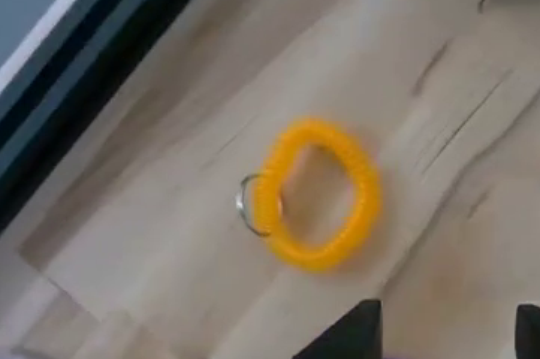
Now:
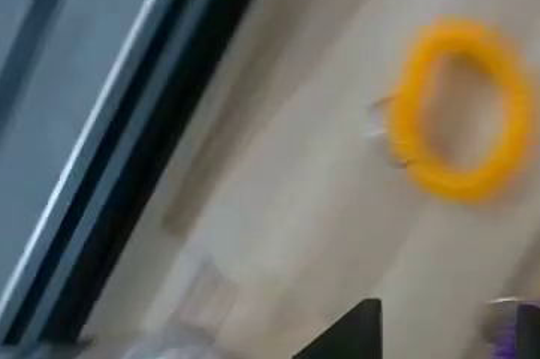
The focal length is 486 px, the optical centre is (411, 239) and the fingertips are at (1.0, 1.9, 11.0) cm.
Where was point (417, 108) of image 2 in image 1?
[280, 187]
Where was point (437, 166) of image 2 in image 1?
[292, 239]
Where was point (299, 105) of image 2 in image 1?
[173, 167]
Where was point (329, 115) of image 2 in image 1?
[201, 180]
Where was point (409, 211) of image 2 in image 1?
[262, 275]
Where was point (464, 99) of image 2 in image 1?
[321, 185]
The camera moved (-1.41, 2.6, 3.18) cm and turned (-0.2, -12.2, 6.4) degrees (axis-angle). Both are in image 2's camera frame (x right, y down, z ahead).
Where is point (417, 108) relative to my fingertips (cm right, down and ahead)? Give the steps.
In image 1: (280, 187)
Lens distortion: small
With the camera's turn undone = (280, 187) rotated by (0.2, 12.2, -6.4) degrees = (381, 196)
Parallax in y = 196 - 108 = 88 px
Pixels from centre = 196 - 239 = -43 px
Depth = (focal length × move down - pixels from centre × move ahead) / parallax = (486 × 2.6 - (-43) × 3.18) / 88 = (1263.6 - (-136.74)) / 88 = 1400.34 / 88 = 15.9 cm
Right of the camera = (x - centre x) × depth / focal length = (417 - 411) × 15.9 / 486 = 0.2 cm
Down from the camera = (y - centre y) × depth / focal length = (108 - 239) × 15.9 / 486 = -4.3 cm
Offset = (right, down, depth) - fingertips = (0.2, -4.3, 15.9) - (1.0, 1.9, 11.0) = (-0.8, -6.2, 4.9) cm
Would closing now pinch that exact spot? no
